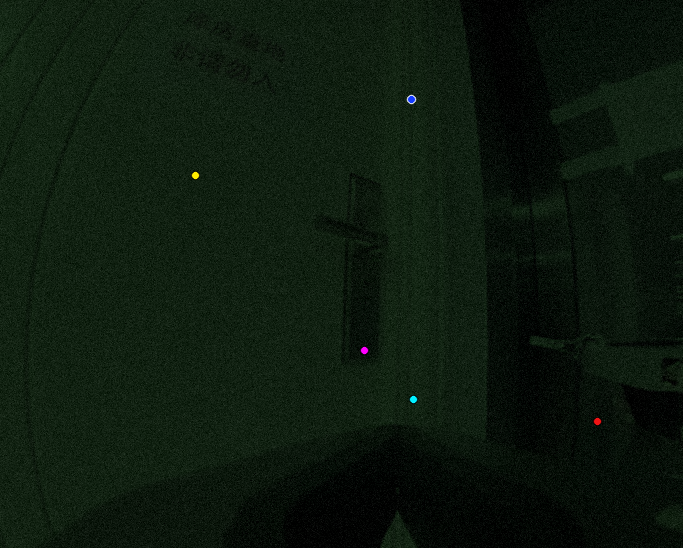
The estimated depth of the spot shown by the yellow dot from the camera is 0.399 m.
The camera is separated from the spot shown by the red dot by 0.484 m.
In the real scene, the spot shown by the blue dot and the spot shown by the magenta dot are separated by 0.546 m, point to point.
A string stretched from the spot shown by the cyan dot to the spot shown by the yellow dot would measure 0.497 m.
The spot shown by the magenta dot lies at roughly 0.490 m from the camera.
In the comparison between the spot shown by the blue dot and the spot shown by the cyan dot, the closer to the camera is the spot shown by the cyan dot.
